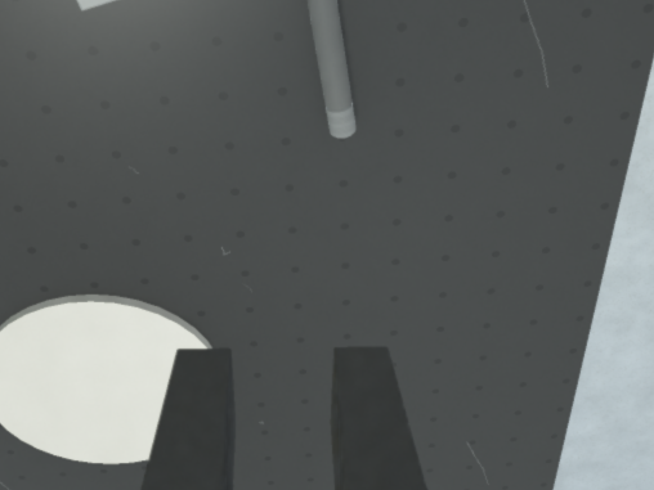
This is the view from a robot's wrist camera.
delta depth the coaster at (84,374) vs the pen at (327,34)?
=> 8.8 cm
How far do you reckon the coaster at (84,374) is from the surface at (259,337)?
=> 7.2 cm
Assess if the surface at (153,107) is at a larger distance from the camera than the surface at (88,0).
=> Yes
Report the depth value at the surface at (294,457).
=> 38.8 cm
